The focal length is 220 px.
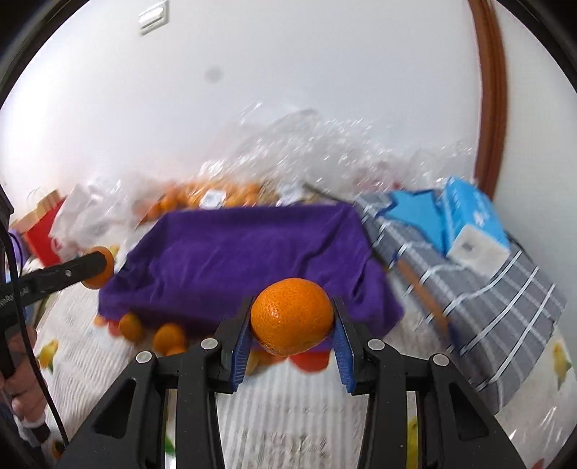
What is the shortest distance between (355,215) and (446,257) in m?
0.143

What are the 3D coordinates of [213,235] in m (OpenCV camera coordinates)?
(-0.130, -0.017, 0.348)

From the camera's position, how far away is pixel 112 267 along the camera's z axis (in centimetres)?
14.2

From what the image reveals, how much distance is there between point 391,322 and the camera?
202 mm

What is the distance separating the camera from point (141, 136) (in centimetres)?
43.4

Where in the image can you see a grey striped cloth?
(487,289)

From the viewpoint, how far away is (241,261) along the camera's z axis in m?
0.295

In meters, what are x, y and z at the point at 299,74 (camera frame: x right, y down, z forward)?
(0.013, -0.350, 0.356)

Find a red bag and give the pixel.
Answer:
(43, 238)

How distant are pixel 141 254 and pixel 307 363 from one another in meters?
0.285

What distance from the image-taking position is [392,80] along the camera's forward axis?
0.339m

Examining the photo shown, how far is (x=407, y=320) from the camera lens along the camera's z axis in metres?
0.205

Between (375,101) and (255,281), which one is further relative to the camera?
(375,101)

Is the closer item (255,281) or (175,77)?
(255,281)

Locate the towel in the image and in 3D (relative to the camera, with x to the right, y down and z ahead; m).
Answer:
[245,253], at (-0.066, 0.010, 0.308)

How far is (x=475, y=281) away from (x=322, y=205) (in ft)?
0.813

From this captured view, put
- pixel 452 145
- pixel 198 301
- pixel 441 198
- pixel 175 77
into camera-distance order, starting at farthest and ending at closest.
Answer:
pixel 452 145 > pixel 175 77 > pixel 441 198 > pixel 198 301

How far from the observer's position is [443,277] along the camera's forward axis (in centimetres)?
18.6

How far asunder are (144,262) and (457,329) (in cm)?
40.6

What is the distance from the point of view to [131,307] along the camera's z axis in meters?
0.200
